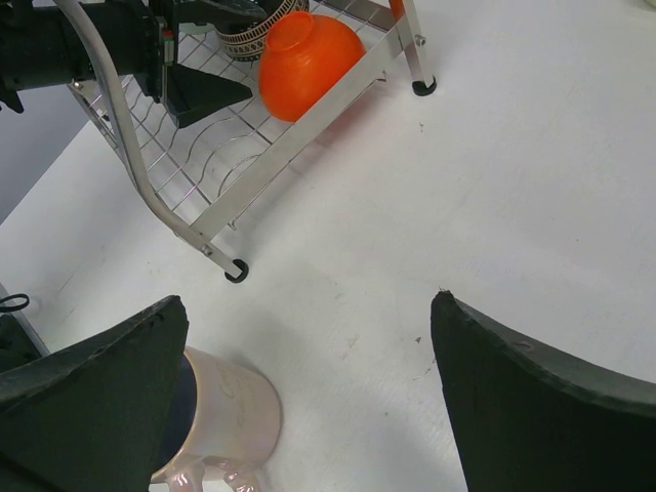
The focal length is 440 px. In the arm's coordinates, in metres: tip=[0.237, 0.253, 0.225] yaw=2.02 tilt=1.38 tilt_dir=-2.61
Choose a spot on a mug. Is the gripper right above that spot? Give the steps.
Mug: pixel (218, 441)
Going straight down, the gripper lands at: (421, 398)
Gap right in the picture ≈ -0.110 m
Gap up in the picture ≈ -0.032 m
Picture right, in the arm's axes = (cos(yaw), sin(yaw)) = (cos(2.02), sin(2.02)) = (-0.434, 0.901)
Picture up, in the arm's axes = (-sin(yaw), cos(yaw)) = (-0.901, -0.434)
Move = gap right × picture right + gap up × picture up = -0.110 × (-0.434, 0.901) + (-0.032) × (-0.901, -0.434) = (0.077, -0.085) m
New position = tip + move = (0.237, 0.253) + (0.077, -0.085) = (0.314, 0.168) m
Distance to move = √(0.077² + (-0.085)²) = 0.115 m
Lined up (within 0.02 m)? 0.115 ≥ 0.02, so no
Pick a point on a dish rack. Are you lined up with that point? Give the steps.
Dish rack: pixel (215, 161)
Going straight down, the gripper lands at: (421, 398)
Gap right in the picture ≈ -0.199 m
Gap up in the picture ≈ 0.270 m
Picture right, in the arm's axes = (cos(yaw), sin(yaw)) = (cos(2.02), sin(2.02)) = (-0.434, 0.901)
Picture up, in the arm's axes = (-sin(yaw), cos(yaw)) = (-0.901, -0.434)
Move = gap right × picture right + gap up × picture up = -0.199 × (-0.434, 0.901) + 0.270 × (-0.901, -0.434) = (-0.157, -0.296) m
New position = tip + move = (0.237, 0.253) + (-0.157, -0.296) = (0.080, -0.043) m
Distance to move = √((-0.157)² + (-0.296)²) = 0.335 m
Lined up (within 0.02 m)? 0.335 ≥ 0.02, so no
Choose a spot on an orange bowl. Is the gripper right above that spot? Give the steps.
Orange bowl: pixel (312, 51)
Going straight down, the gripper lands at: (421, 398)
Gap right in the picture ≈ -0.041 m
Gap up in the picture ≈ 0.270 m
Picture right, in the arm's axes = (cos(yaw), sin(yaw)) = (cos(2.02), sin(2.02)) = (-0.434, 0.901)
Picture up, in the arm's axes = (-sin(yaw), cos(yaw)) = (-0.901, -0.434)
Move = gap right × picture right + gap up × picture up = -0.041 × (-0.434, 0.901) + 0.270 × (-0.901, -0.434) = (-0.225, -0.154) m
New position = tip + move = (0.237, 0.253) + (-0.225, -0.154) = (0.012, 0.099) m
Distance to move = √((-0.225)² + (-0.154)²) = 0.273 m
Lined up (within 0.02 m)? 0.273 ≥ 0.02, so no
